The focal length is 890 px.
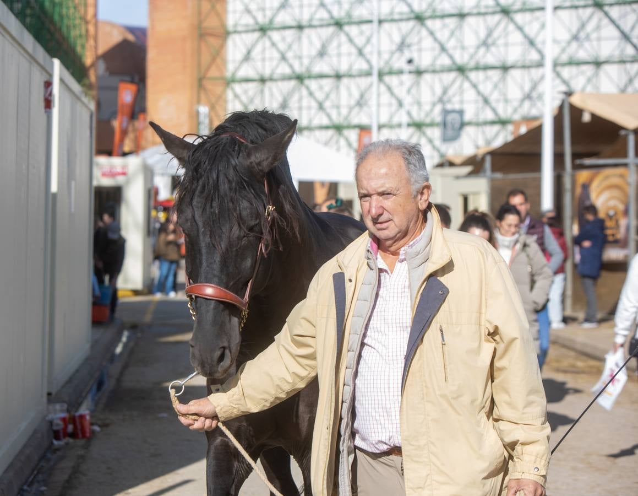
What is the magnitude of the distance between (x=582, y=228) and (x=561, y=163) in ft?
20.9

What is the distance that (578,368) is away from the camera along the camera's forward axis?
478 inches

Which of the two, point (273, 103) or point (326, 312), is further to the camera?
point (273, 103)

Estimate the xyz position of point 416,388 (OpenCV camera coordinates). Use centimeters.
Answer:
(34, 48, 308)

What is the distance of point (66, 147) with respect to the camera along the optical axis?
9289 mm

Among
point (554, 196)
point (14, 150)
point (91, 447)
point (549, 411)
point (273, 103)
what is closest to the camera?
point (14, 150)

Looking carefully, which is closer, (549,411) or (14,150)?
(14,150)

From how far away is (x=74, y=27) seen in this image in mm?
10188

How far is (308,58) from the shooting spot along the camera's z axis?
50.4m

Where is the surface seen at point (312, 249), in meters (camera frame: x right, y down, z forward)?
(-0.03, 0.01, 4.28)

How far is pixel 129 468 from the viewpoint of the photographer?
709 cm

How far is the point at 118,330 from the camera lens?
49.4 ft

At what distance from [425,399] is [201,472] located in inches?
169

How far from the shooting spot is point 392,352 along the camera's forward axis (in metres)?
3.21

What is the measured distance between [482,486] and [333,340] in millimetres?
732

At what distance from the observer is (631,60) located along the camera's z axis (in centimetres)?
4581

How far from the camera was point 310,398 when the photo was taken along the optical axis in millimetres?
4035

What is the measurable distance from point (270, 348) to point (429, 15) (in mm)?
46951

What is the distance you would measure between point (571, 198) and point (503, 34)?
32.5 meters

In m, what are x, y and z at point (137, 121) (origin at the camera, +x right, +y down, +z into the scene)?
(-10.56, -7.37, 51.94)

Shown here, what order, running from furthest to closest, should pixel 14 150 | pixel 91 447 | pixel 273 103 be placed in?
pixel 273 103 → pixel 91 447 → pixel 14 150

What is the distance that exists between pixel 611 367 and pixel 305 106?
44599 millimetres

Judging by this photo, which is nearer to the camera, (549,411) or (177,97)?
(549,411)
